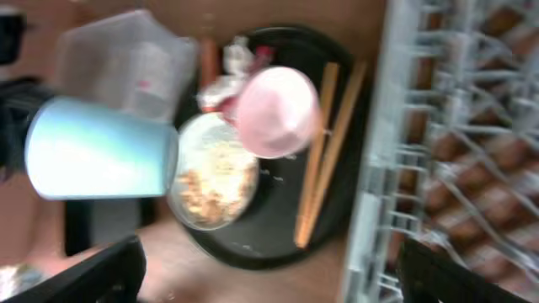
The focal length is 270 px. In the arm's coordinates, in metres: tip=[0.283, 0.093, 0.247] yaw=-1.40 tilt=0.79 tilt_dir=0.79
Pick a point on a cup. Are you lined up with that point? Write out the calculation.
Cup: pixel (96, 147)
Where the gripper would land if lowered straight down: (364, 222)
Error right in the image: about -0.171 m
Error up in the image: about 0.058 m
Image right, in the arm's axes = (cos(yaw), sin(yaw)) = (cos(-1.40), sin(-1.40)) = (0.170, -0.985)
Image up, in the arm's axes = (-sin(yaw), cos(yaw)) = (0.985, 0.170)
Move = error right * image right + error up * image up = -0.171 * (0.170, -0.985) + 0.058 * (0.985, 0.170) = (0.028, 0.178) m
New position = tip + move = (0.283, 0.093) + (0.028, 0.178) = (0.311, 0.271) m
Distance to move = sqrt(0.028^2 + 0.178^2) = 0.180 m
Lined up (within 0.02 m)? 0.180 >= 0.02, so no
